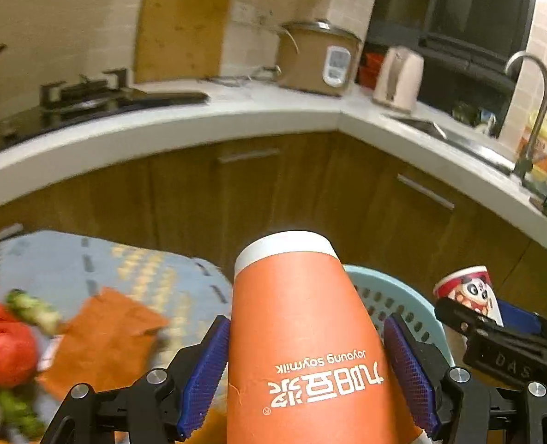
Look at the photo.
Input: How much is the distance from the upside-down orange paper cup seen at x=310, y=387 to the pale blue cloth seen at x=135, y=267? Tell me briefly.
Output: roughly 251 millimetres
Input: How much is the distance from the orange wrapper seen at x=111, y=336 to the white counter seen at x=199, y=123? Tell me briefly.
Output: roughly 352 millimetres
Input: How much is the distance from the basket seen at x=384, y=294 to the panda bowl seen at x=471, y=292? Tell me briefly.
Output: roughly 249 millimetres
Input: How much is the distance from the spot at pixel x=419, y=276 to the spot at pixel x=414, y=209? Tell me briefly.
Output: roughly 163 millimetres
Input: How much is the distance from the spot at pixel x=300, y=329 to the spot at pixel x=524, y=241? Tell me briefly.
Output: roughly 545 millimetres
